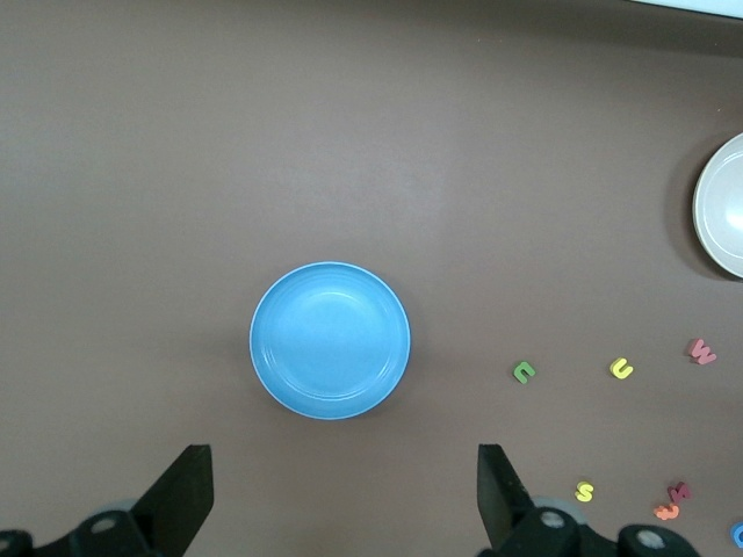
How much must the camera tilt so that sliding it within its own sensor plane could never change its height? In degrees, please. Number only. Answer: 4
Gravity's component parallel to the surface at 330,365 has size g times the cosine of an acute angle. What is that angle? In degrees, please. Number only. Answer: 88
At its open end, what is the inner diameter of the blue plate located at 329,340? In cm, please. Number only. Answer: 18.7
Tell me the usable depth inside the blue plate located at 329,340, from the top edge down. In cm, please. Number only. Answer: 1.5
